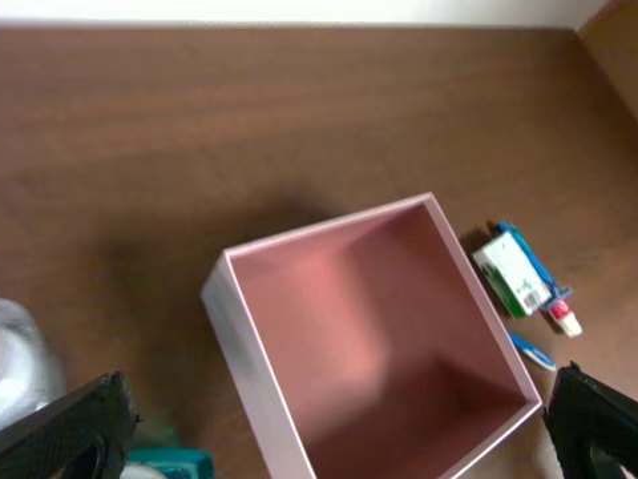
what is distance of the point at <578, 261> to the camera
Maybe 56.7 centimetres.
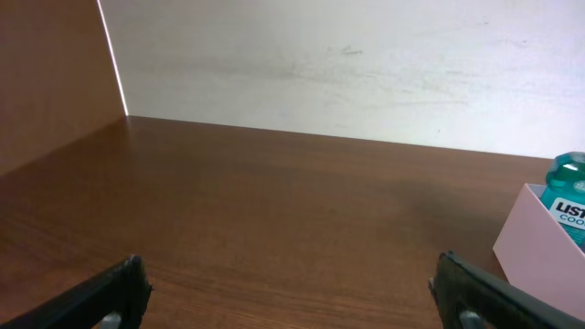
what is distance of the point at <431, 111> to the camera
Maybe 57.1 centimetres.
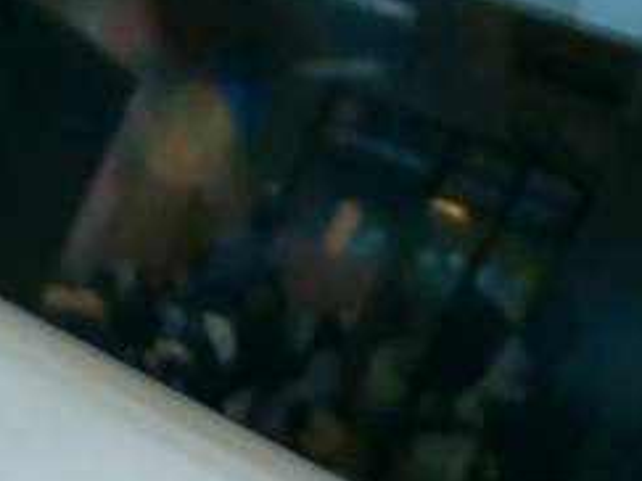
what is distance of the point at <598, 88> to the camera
Maybe 79.8 centimetres.
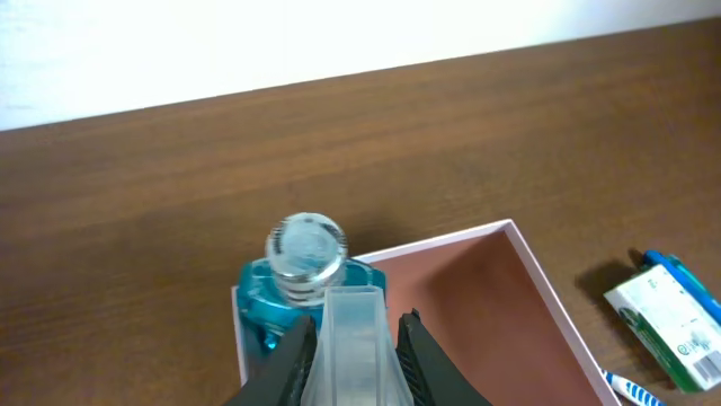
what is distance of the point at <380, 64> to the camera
Maybe 48.4 centimetres.
